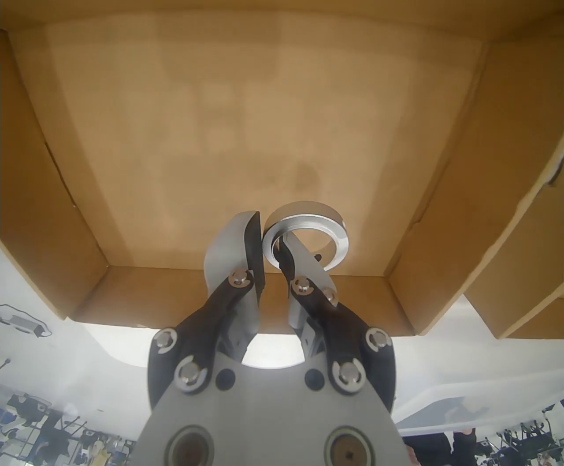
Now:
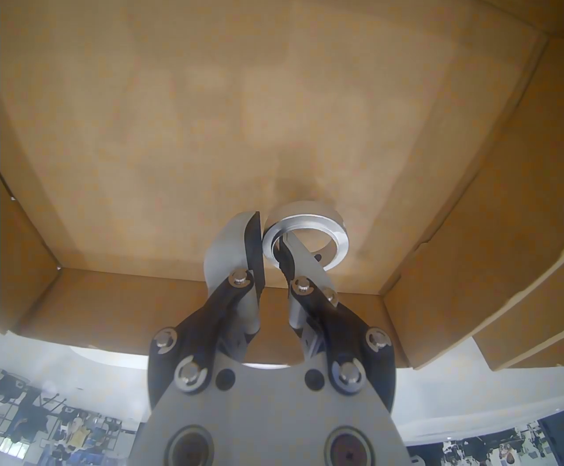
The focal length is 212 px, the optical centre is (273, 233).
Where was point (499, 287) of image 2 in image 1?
[475, 245]
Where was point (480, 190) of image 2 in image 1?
[453, 172]
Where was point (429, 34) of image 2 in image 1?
[393, 58]
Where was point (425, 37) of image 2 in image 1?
[390, 61]
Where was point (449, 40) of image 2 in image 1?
[409, 60]
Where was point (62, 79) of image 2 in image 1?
[125, 111]
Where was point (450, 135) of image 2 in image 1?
[421, 131]
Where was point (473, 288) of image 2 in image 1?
[457, 252]
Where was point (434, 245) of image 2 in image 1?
[424, 223]
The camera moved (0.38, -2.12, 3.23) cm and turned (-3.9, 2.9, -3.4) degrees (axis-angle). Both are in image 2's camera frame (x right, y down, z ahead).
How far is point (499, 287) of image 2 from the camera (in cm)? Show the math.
Same point in image 1: (475, 245)
Lens distortion: too large to triangulate
Depth by eye ≈ 10.0 cm
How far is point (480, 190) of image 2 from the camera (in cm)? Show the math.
Same point in image 1: (453, 172)
Lens distortion: too large to triangulate
Depth by eye ≈ 11.5 cm
